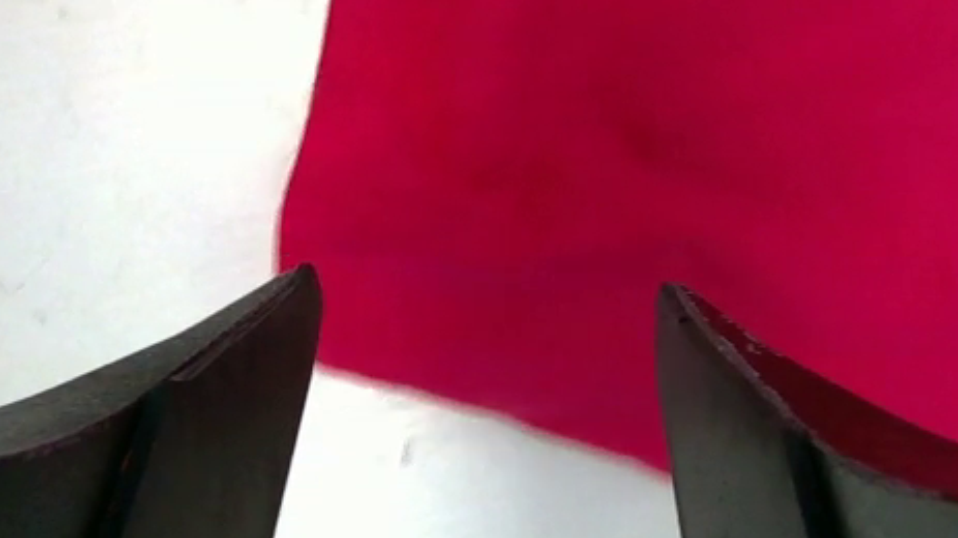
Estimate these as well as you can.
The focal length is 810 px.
**Question:** Euclidean distance, fingertips → the cloth seen at (x=772, y=3)? Report lengths in m. Format: JSON
**Answer:** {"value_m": 0.133}

